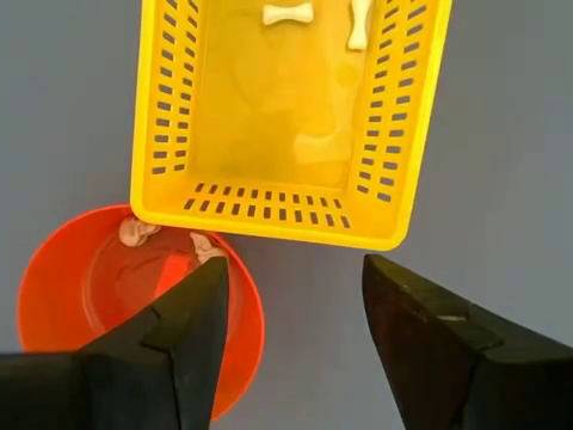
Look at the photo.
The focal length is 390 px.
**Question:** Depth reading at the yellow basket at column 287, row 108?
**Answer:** ~202 millimetres.

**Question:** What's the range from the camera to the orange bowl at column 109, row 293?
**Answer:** ~215 millimetres.

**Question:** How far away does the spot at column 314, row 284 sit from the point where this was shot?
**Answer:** ~222 millimetres.

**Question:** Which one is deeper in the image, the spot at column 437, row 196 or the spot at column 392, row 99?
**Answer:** The spot at column 437, row 196.

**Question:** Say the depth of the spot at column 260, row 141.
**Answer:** ~204 millimetres.

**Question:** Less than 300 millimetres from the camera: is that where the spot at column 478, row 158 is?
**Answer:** Yes.

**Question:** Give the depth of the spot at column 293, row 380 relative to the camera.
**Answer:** ~231 millimetres.

